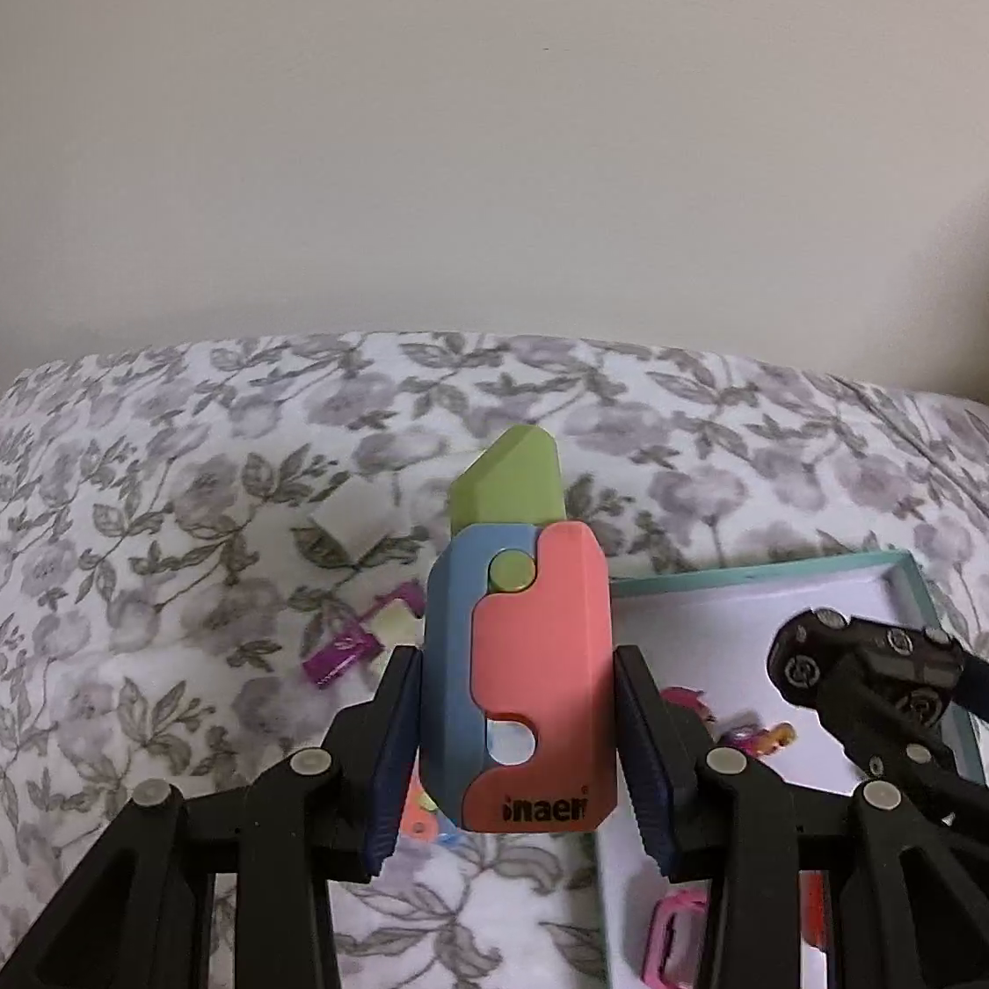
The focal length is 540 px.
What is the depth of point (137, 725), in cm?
25.8
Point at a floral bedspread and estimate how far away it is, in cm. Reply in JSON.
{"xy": [110, 594], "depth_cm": 31.4}
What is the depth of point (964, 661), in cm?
12.6
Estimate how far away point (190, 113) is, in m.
0.314
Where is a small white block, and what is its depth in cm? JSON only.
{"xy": [359, 515], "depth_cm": 34.8}
